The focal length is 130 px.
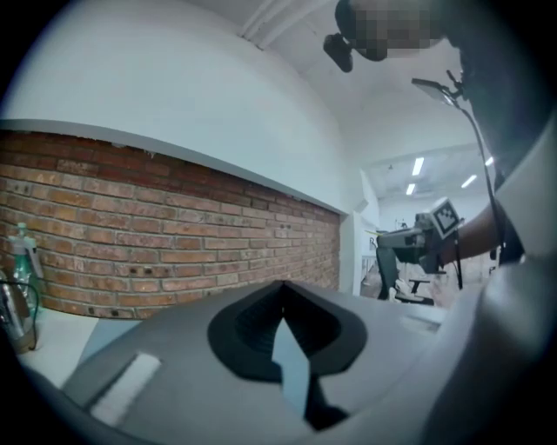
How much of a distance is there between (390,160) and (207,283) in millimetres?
2181

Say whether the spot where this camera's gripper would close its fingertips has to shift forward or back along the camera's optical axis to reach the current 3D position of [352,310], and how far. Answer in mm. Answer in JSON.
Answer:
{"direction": "back", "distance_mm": 51}

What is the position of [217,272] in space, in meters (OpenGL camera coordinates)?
(-0.278, -0.237, -0.535)

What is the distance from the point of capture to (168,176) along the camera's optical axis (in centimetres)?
42.0

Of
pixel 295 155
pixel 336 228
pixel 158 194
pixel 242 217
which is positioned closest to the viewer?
pixel 158 194

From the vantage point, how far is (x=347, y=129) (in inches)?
65.79

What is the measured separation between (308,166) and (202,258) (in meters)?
0.87

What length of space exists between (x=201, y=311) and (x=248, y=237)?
626mm

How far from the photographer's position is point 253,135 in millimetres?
571

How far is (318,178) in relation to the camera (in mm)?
996

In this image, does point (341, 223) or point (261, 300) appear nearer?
point (261, 300)

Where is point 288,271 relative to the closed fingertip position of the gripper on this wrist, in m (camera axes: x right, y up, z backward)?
(0.055, -0.305, -0.759)

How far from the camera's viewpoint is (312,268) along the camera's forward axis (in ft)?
3.56

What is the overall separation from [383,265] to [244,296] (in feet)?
4.04

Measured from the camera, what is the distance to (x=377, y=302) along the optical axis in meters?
0.06

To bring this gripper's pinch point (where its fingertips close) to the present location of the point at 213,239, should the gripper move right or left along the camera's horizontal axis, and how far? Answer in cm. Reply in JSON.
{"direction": "left", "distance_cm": 29.8}

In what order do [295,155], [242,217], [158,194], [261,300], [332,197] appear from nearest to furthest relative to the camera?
[261,300]
[158,194]
[242,217]
[295,155]
[332,197]

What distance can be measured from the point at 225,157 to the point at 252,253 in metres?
0.48

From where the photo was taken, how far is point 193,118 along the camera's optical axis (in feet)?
1.22

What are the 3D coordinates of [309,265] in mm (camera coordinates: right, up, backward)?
(251, -385, -1054)

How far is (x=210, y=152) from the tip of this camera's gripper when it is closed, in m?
0.51

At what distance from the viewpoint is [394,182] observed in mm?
3347

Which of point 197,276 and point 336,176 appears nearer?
point 197,276

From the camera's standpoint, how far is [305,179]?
0.86 m

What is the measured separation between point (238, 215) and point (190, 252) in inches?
11.14

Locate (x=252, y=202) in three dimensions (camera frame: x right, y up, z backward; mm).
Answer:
(-145, 92, -711)

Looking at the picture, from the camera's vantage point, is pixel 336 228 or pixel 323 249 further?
pixel 336 228
